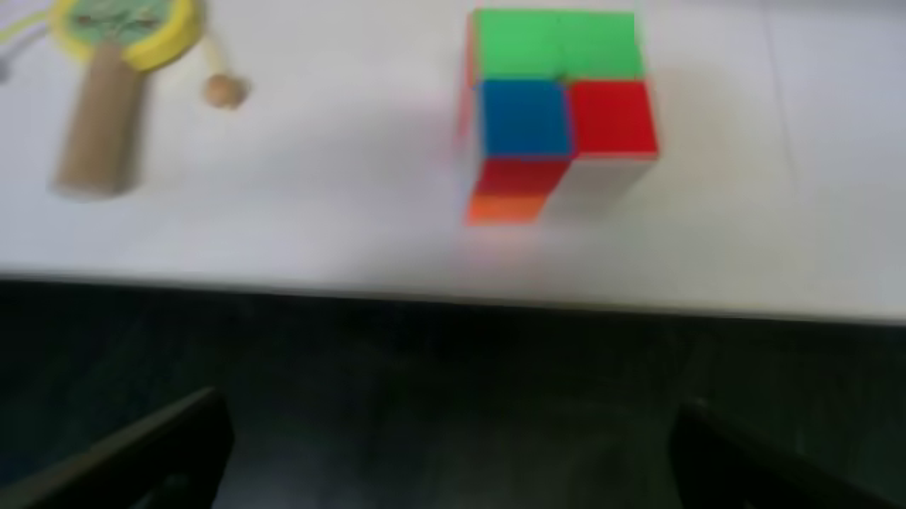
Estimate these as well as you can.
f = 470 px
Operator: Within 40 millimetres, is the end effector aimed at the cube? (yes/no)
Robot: no
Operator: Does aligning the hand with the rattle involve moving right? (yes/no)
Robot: no
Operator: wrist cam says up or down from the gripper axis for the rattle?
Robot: up
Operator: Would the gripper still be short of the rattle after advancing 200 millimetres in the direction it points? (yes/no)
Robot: no
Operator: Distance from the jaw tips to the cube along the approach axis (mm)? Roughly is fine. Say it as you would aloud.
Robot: fifty-two millimetres
